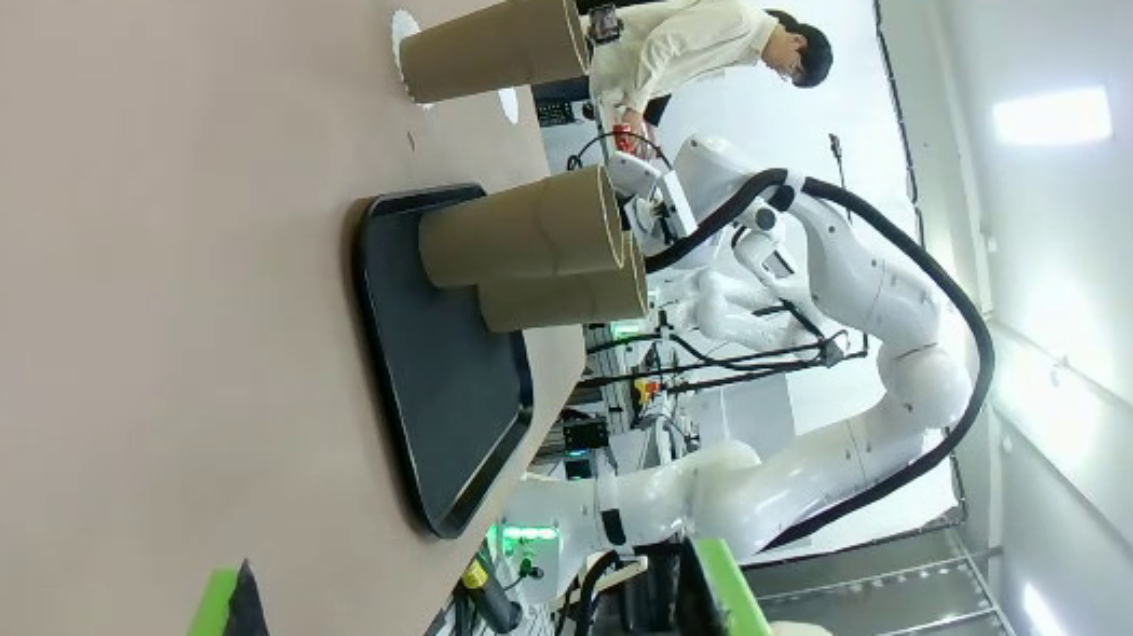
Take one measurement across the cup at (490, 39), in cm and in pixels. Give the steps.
Physical span ≈ 7.1 cm
Edge pixels: (485, 10), (499, 88)
Span in the image = √((499 − 485)² + (88 − 10)²) = 79 px
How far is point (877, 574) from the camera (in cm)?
340.4
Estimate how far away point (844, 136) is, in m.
3.339
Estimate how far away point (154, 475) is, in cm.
30.7
